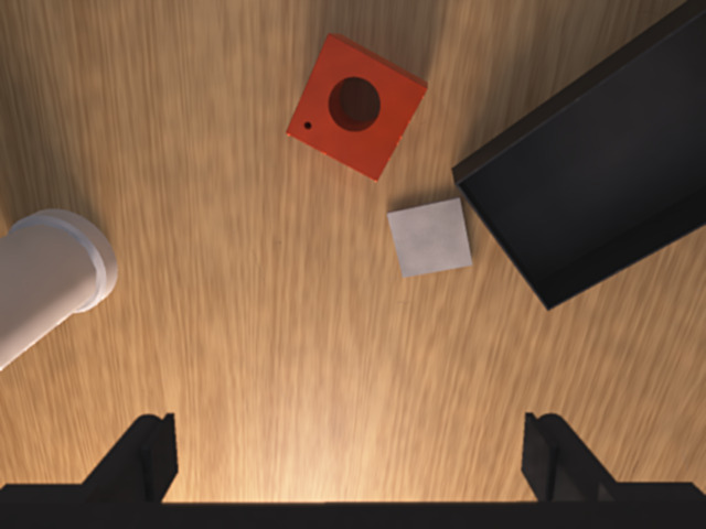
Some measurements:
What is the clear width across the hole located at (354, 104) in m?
0.033

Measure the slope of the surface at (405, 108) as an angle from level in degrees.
0

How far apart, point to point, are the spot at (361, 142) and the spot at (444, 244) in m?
0.108

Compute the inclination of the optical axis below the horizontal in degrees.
65

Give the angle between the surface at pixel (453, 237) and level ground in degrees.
0

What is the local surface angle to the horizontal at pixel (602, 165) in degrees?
0

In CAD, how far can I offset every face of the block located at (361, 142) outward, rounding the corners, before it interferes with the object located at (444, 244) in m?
0.034

